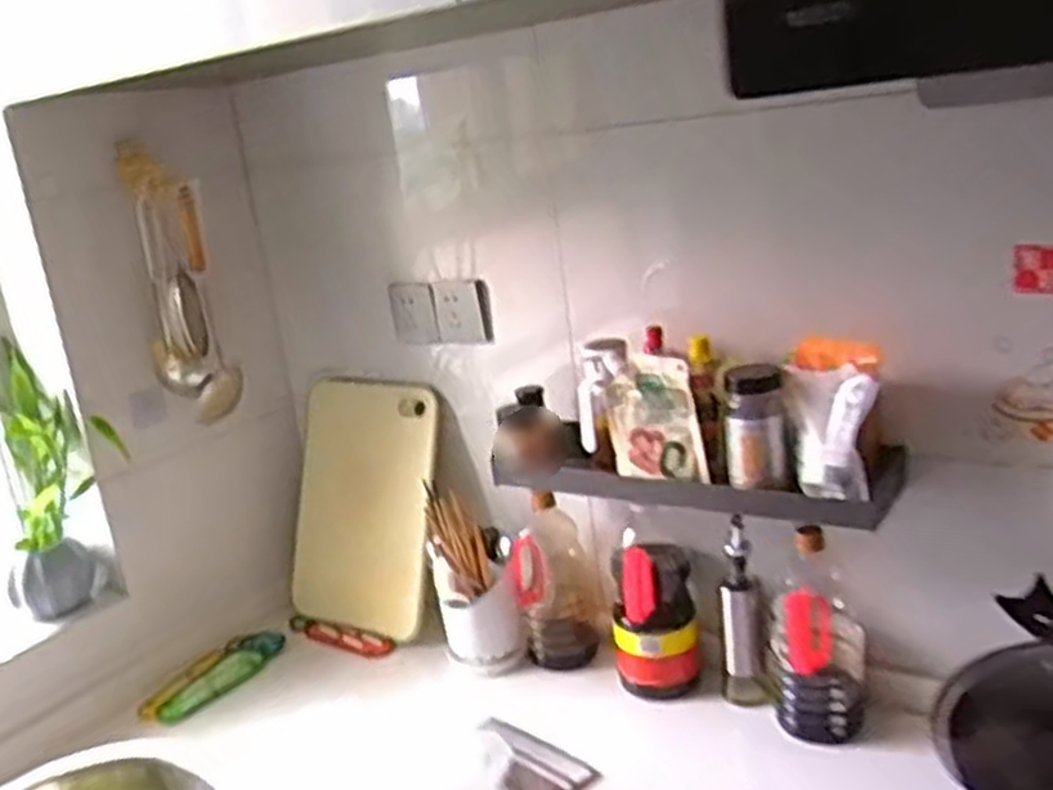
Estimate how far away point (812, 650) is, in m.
1.125
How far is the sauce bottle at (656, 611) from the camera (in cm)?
129.1
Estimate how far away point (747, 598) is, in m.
1.208
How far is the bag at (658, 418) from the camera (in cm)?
117.5
